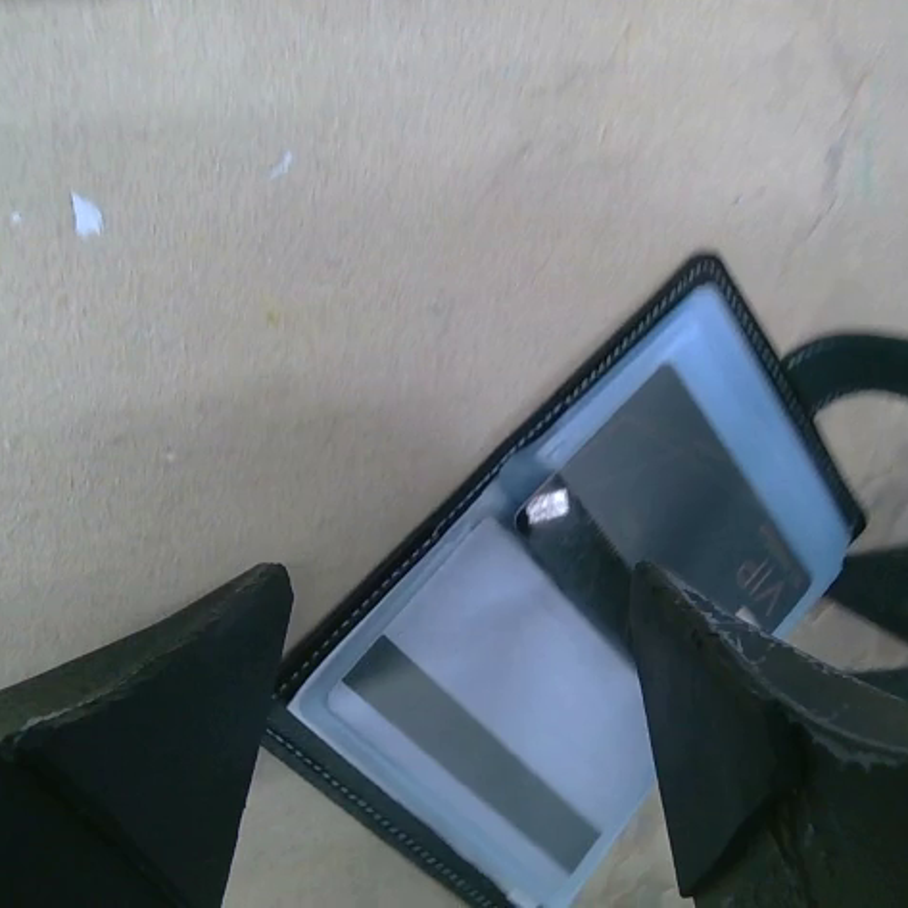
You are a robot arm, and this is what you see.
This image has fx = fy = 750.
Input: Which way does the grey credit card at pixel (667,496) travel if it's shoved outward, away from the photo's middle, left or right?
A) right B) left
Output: A
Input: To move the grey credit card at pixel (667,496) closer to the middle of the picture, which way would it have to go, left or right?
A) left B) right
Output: A
